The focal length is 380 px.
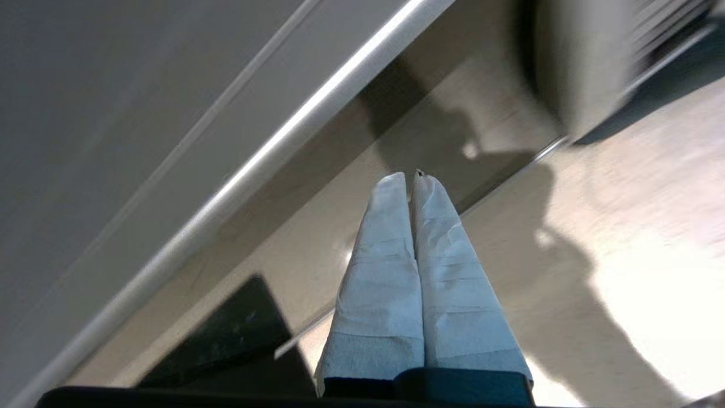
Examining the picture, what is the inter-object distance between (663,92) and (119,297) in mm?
382

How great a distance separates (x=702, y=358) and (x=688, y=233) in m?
0.09

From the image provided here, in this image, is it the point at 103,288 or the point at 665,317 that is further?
the point at 665,317

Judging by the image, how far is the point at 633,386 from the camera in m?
0.29

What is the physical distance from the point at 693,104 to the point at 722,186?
0.07 metres

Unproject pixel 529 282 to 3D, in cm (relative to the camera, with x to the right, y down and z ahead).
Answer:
(14.8, 6.9, 33.2)

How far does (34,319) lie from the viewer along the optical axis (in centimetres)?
17.0

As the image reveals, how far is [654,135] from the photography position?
0.30 m

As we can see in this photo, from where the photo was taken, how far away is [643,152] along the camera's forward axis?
0.30 metres

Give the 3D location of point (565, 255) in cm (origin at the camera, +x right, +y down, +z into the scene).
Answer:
(17.4, 4.4, 32.1)

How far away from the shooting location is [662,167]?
295 mm

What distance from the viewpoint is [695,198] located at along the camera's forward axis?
28.3cm

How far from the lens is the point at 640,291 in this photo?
0.29 m

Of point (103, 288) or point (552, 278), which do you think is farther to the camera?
point (552, 278)

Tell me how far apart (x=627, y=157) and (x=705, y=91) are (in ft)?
0.23

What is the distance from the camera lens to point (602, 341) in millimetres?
302

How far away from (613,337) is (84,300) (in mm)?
354

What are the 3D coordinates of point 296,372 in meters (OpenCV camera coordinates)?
(-0.081, 0.206, 0.463)

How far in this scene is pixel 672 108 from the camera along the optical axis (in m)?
0.29

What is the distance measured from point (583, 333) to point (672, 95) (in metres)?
0.20
